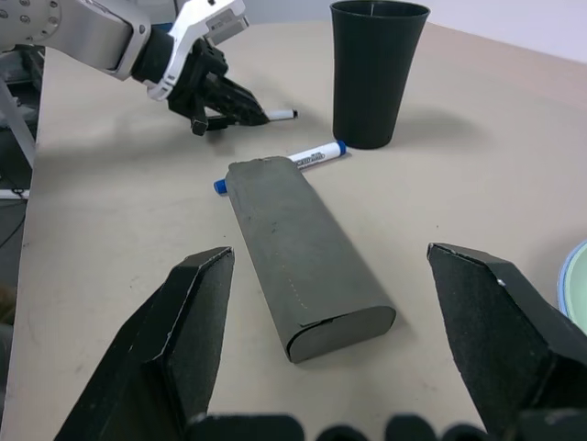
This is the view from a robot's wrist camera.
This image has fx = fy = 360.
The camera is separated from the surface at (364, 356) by 0.18 metres.
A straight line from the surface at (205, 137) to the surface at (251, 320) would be 0.21 metres long.
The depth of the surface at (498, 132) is 0.36 metres.
